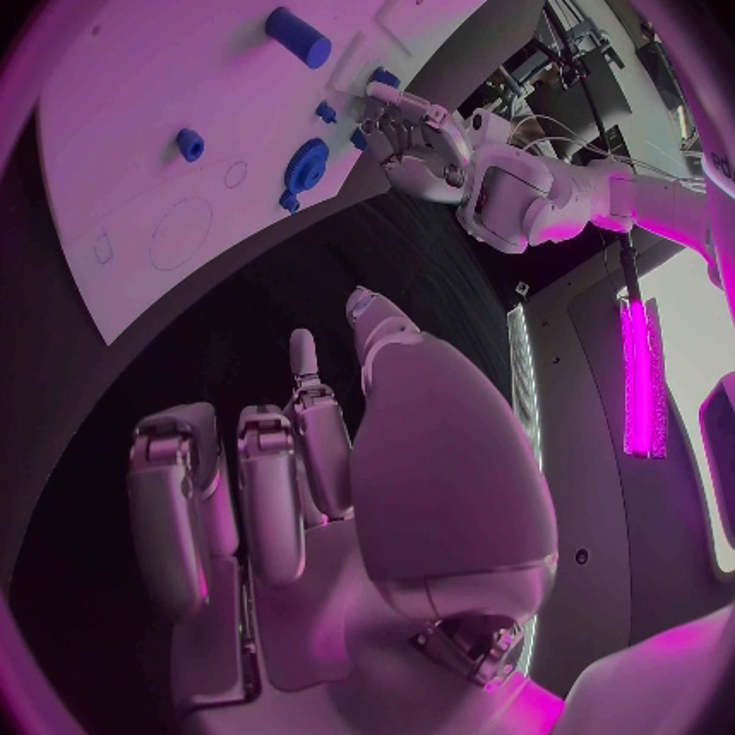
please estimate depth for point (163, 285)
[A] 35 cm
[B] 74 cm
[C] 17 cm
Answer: [C] 17 cm
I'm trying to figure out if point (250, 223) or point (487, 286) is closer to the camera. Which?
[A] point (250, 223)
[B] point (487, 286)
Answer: [A] point (250, 223)
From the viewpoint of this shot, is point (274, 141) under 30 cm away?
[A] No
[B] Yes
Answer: [B] Yes
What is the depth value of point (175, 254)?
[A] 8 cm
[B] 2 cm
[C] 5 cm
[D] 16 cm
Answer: [D] 16 cm
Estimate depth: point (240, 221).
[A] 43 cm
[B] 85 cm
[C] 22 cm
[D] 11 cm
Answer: [C] 22 cm
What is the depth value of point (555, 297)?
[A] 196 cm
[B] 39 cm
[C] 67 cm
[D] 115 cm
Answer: [A] 196 cm
